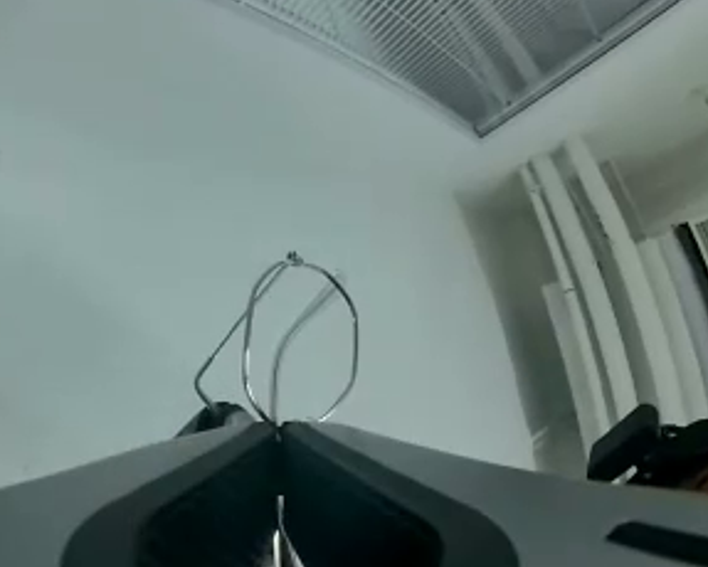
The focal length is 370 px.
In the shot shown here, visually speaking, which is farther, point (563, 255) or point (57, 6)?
point (563, 255)

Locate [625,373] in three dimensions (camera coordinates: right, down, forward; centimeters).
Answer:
(99.1, 34.4, 124.4)

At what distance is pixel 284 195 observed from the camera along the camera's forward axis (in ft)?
2.877

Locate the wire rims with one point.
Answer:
(292,262)

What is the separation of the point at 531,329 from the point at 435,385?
948 millimetres

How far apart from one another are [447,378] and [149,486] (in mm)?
1132

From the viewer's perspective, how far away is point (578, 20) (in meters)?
0.859

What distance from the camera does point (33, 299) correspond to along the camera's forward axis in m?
0.434

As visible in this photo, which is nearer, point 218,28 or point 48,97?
point 48,97

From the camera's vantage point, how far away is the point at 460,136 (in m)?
1.223

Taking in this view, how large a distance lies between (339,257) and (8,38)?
904 mm

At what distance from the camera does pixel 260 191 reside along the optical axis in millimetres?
825

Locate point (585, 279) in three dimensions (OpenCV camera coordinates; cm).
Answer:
(89.1, 0.2, 135.6)

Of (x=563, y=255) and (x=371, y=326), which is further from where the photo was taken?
(x=563, y=255)

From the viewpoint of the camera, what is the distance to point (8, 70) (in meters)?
0.450

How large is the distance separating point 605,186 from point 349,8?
46.34 inches

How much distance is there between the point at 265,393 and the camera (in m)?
0.676

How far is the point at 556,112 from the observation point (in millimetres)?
1201
